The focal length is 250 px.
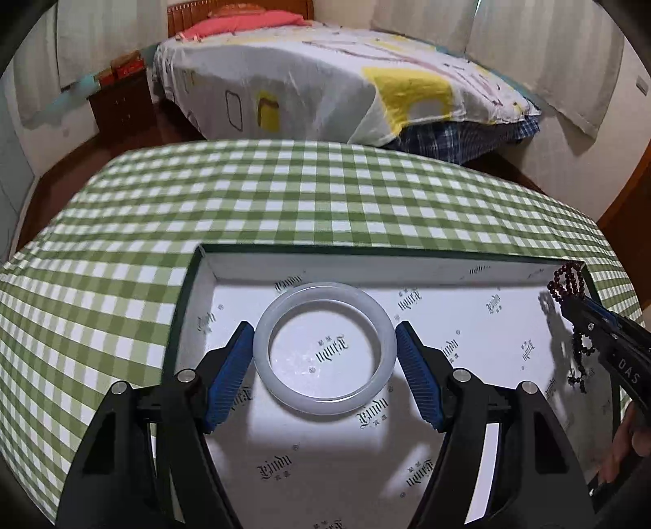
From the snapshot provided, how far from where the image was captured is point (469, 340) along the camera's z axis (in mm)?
139

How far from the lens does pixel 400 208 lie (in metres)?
0.225

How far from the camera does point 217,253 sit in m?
0.129

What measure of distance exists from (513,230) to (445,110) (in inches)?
10.61

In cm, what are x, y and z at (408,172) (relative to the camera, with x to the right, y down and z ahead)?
(9.5, -10.3, 26.5)

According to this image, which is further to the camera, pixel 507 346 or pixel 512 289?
pixel 512 289

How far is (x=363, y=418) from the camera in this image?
0.112m

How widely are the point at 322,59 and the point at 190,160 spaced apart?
233 mm

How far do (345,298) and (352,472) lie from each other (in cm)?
9.8

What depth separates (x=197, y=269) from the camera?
12.2cm

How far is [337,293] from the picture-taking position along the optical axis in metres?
0.139

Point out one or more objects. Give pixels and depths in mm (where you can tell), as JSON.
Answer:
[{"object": "green-and-white checked cloth", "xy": [285, 195], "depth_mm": 225}, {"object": "beads", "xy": [570, 281]}, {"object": "shallow green-walled box", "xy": [407, 269], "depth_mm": 144}, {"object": "pale translucent bangle", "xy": [324, 348]}]

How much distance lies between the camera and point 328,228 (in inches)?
7.82

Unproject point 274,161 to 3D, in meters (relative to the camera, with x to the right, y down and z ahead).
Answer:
(-0.057, -0.111, 0.257)

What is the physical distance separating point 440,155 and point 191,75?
0.922 metres

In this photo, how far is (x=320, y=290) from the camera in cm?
13.9

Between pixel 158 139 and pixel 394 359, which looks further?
pixel 158 139
